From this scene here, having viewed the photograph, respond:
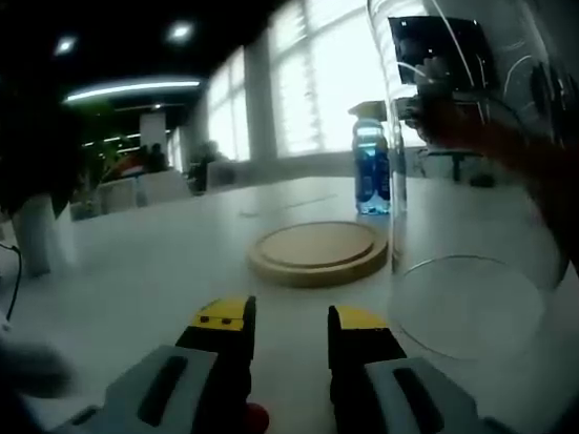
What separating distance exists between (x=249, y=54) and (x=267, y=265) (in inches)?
126.28

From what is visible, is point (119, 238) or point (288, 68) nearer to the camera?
point (119, 238)

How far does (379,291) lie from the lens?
0.589 ft

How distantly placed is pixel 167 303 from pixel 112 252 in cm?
27.6

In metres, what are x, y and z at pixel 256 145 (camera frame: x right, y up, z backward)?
(-0.416, 0.894, -2.684)

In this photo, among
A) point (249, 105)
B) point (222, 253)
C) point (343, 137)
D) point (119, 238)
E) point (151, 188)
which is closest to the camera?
point (222, 253)

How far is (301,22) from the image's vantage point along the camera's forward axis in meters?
1.657

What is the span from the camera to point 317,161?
200.1 centimetres

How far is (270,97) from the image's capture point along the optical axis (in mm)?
2301

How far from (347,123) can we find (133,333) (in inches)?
72.41

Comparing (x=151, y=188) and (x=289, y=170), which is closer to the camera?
(x=151, y=188)

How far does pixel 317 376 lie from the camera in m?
0.103

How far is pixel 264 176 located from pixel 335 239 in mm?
2489

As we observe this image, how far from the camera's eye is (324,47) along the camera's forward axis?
1.575 m

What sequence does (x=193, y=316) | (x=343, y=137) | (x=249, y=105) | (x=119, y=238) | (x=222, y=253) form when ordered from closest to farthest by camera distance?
1. (x=193, y=316)
2. (x=222, y=253)
3. (x=119, y=238)
4. (x=343, y=137)
5. (x=249, y=105)

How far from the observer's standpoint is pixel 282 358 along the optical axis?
4.75 inches

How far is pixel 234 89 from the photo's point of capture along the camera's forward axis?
2.868 m

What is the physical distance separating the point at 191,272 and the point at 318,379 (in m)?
0.208

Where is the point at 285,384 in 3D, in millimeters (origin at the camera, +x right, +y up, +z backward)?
(-4, -95, -100)

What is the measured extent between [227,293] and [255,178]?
2.704m

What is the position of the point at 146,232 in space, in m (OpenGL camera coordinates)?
(-0.358, -0.043, -0.475)

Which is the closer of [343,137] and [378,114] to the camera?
[378,114]

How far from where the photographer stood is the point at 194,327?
0.084m
